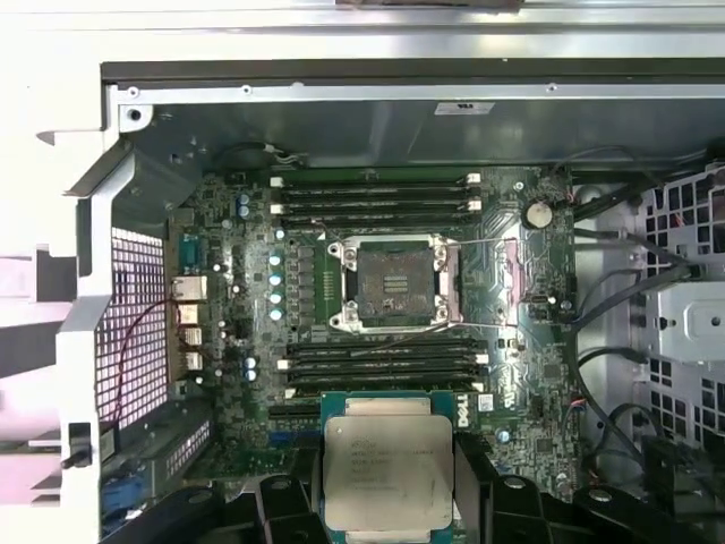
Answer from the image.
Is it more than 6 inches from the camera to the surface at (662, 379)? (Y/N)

Y

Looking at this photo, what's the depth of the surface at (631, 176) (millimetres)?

369 millimetres

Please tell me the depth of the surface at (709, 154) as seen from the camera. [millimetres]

314 millimetres

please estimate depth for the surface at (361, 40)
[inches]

14.7 inches

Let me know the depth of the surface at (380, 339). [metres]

0.348 metres

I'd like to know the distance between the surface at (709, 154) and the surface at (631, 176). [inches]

2.3 inches

